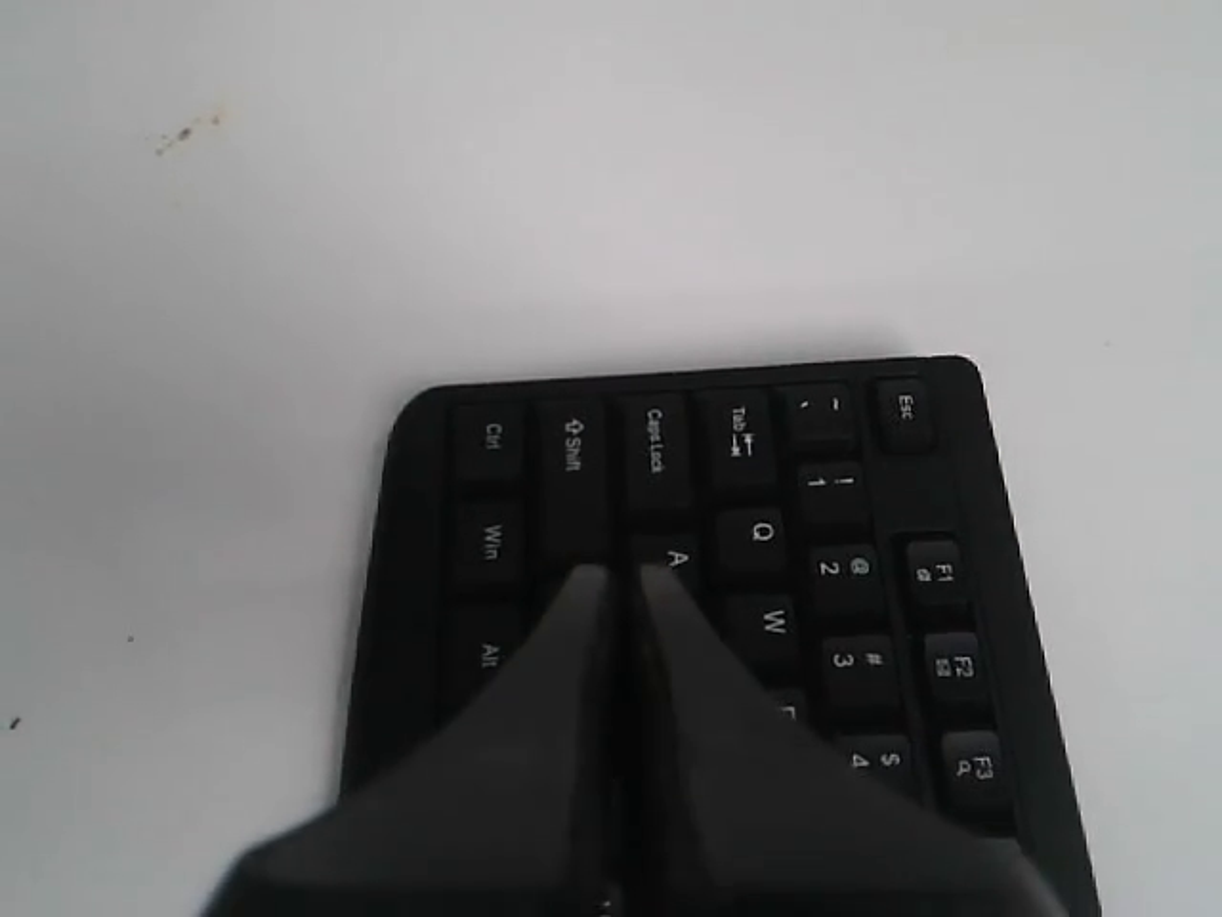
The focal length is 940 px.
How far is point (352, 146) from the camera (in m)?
0.272
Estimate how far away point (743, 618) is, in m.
0.195
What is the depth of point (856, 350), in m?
0.244
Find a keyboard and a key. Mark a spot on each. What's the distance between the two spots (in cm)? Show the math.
Keyboard: pixel (825, 505), depth ≈ 20.5 cm
Key: pixel (569, 425), depth ≈ 21.6 cm
Offset across the image ≈ 5.9 cm
Depth offset = 21.6 − 20.5 = 1.1 cm
Total distance = √(offset across the image² + depth offset²) = √(5.9² + 1.1²) = 6.0 cm
